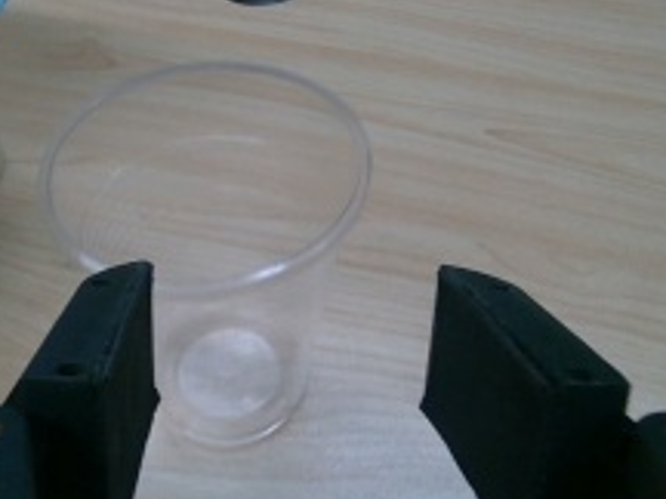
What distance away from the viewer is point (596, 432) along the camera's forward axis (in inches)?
2.96

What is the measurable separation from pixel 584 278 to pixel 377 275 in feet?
0.234

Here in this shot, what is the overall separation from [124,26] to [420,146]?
0.164m

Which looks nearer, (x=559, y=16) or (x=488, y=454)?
(x=488, y=454)

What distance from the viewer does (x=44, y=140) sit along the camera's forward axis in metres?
0.278

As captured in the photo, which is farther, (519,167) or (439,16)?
(439,16)

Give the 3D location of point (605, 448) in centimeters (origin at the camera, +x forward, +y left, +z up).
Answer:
(7.6, -2.9, -2.1)

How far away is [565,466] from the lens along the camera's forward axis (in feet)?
0.250

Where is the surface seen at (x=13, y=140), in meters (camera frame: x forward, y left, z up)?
(0.276, 0.139, 0.048)

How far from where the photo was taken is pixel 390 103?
0.302m

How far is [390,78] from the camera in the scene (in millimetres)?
314

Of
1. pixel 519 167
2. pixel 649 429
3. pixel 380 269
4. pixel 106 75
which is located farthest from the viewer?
pixel 106 75

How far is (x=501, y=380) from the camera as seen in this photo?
8.4 cm

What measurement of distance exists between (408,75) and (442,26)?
0.141ft

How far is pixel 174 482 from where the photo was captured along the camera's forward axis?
19.0 centimetres

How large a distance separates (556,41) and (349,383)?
21.0 centimetres

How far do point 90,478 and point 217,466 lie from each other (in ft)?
0.427

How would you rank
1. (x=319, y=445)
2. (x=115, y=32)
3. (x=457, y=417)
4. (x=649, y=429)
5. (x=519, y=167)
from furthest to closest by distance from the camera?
1. (x=115, y=32)
2. (x=519, y=167)
3. (x=319, y=445)
4. (x=457, y=417)
5. (x=649, y=429)

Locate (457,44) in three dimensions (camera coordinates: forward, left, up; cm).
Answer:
(33.1, -5.7, 9.7)

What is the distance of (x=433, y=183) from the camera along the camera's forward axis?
10.76 inches

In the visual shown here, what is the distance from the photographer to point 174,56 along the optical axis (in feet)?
1.044

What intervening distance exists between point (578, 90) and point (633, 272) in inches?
3.93
